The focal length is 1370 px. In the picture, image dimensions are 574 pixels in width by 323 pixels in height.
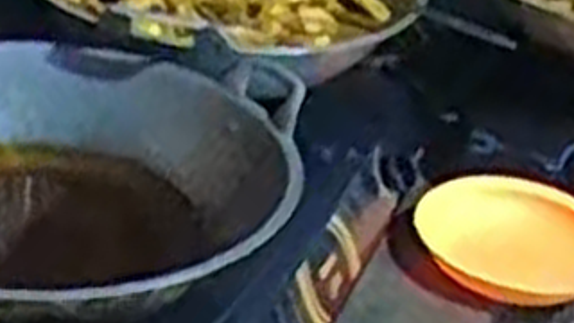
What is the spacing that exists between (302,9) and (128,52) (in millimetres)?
272

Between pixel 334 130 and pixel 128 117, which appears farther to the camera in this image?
pixel 334 130

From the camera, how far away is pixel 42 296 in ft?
3.001

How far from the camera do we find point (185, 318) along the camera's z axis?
110.4 cm

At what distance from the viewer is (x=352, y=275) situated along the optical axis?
137.5cm

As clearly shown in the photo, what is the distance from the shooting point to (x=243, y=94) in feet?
4.015

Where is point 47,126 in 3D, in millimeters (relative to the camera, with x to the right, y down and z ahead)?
(-223, -33, 1262)

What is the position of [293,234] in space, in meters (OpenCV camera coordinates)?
(0.005, 0.067, 1.268)

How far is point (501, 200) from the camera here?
1.499 metres

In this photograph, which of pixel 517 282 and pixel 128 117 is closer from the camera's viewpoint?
pixel 128 117

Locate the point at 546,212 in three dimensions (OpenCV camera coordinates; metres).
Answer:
(0.278, 0.055, 1.514)

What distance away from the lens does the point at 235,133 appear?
1208 mm

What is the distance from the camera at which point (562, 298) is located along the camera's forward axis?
56.87 inches

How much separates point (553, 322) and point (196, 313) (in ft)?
1.682

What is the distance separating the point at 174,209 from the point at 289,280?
0.405ft

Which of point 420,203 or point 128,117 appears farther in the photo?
point 420,203

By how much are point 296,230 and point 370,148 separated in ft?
0.809

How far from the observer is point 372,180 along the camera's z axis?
146.2 centimetres

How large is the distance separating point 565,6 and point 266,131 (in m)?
0.585

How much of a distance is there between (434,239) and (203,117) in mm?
361

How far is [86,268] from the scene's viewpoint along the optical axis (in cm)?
125.7
